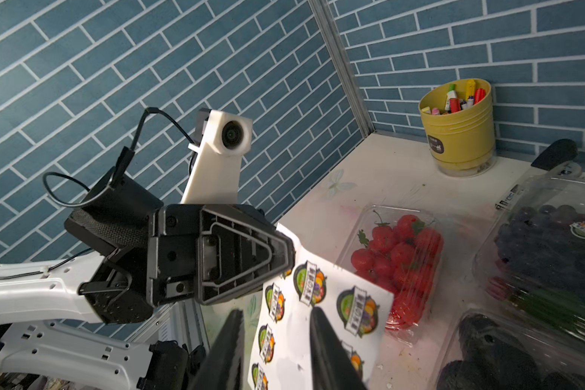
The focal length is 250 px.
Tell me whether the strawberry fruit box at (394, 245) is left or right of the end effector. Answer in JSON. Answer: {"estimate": "right"}
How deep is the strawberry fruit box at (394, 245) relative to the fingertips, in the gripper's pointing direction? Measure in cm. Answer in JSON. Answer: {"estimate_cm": 28.3}
